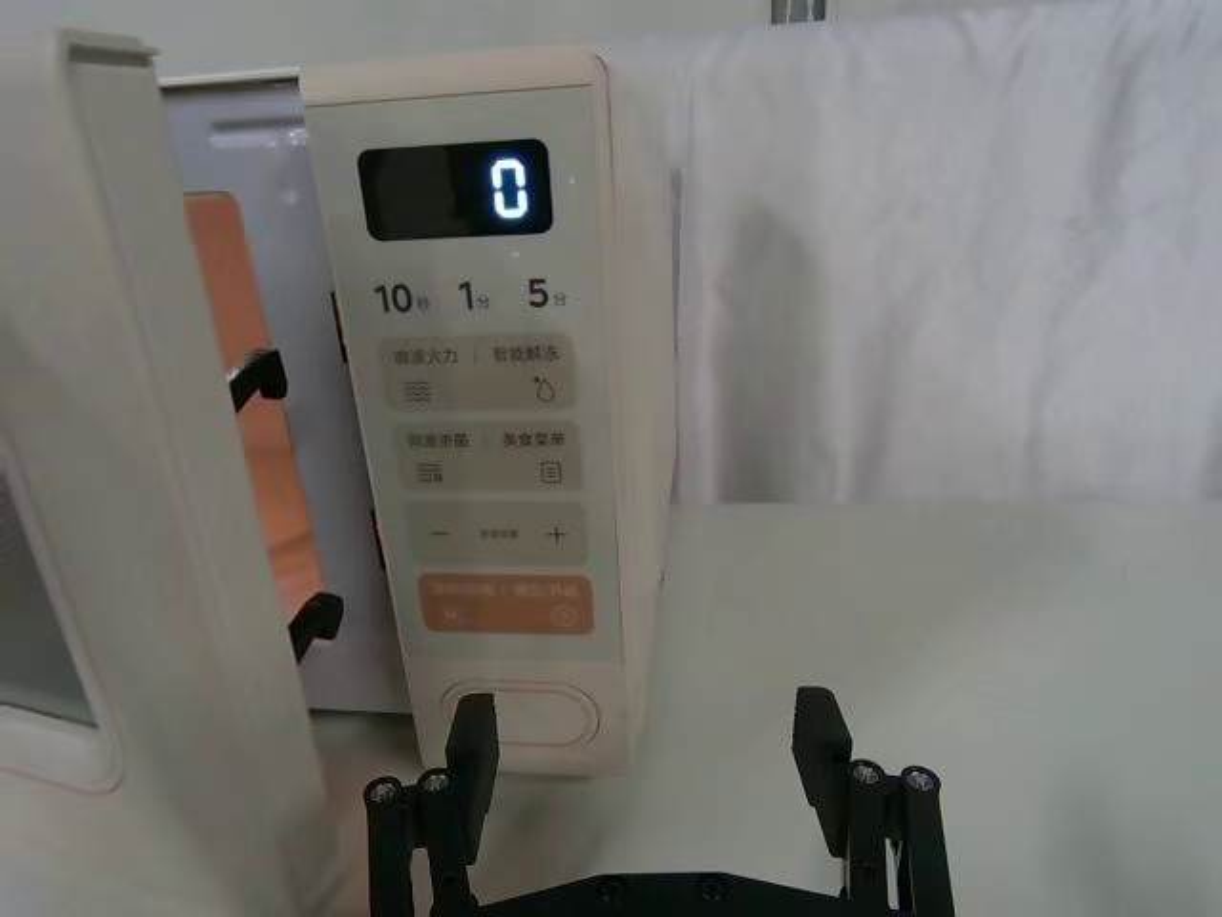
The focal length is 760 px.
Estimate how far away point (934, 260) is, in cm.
52.4
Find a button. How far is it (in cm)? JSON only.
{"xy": [520, 719], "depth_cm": 27.1}
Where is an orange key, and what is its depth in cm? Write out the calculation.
Position in the image: (506, 604)
Endpoints: (421, 603), (592, 603)
Span in the image = 592 - 421 = 171 px
Actual span ≈ 5.9 cm
Distance from the camera = focal length · actual span / span in the image = 760 · 5.9 / 171 = 26.2 cm
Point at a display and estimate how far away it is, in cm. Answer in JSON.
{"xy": [453, 188], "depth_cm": 20.3}
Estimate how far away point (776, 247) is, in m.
0.533
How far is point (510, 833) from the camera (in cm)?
27.3
